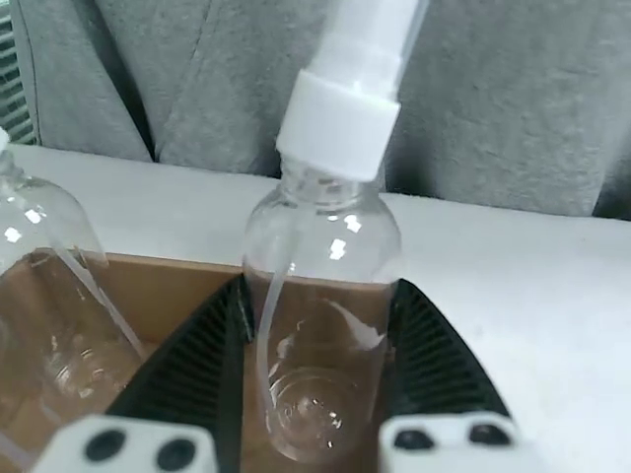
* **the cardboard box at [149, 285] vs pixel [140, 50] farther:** pixel [140, 50]
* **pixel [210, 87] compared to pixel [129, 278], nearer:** pixel [129, 278]
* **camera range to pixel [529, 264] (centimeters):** 27.2
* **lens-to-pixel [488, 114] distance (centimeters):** 27.4
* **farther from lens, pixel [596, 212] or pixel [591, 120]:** pixel [596, 212]
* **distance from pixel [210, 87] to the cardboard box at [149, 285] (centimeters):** 16.6
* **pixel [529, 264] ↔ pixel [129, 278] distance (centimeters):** 22.4
